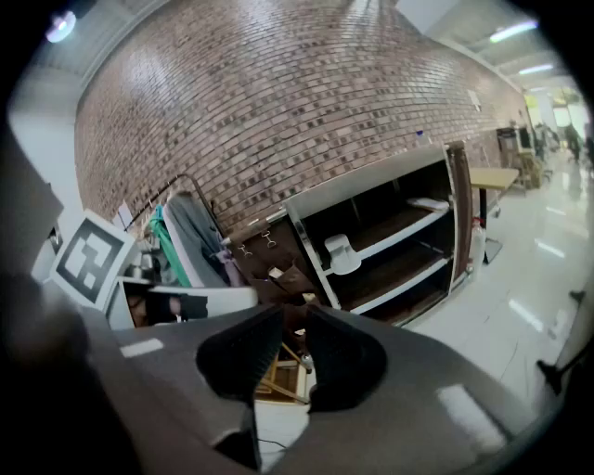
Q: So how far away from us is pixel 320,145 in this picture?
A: 85.8 cm
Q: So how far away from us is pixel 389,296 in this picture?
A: 62.7 cm
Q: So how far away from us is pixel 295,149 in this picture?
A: 86.6 cm
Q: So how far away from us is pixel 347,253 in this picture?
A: 54.7 cm
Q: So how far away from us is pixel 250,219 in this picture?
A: 100.2 cm
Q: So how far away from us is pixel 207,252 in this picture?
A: 67.6 cm
